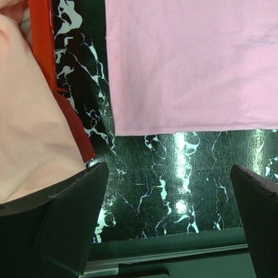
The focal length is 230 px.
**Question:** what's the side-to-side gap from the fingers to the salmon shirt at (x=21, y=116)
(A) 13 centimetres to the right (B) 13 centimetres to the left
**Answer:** B

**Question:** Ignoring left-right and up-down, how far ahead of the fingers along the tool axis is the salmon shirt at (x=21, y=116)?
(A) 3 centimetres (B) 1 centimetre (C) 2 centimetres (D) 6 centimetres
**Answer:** D

